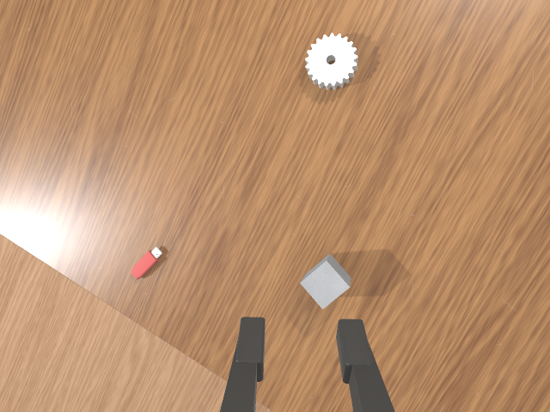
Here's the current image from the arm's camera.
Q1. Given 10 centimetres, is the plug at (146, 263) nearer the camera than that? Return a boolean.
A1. False

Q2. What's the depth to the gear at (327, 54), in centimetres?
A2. 26.4 centimetres.

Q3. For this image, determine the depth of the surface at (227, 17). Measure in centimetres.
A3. 29.4 centimetres.

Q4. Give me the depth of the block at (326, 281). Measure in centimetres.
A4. 25.4 centimetres.

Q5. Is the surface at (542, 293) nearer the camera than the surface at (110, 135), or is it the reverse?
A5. The surface at (542, 293).

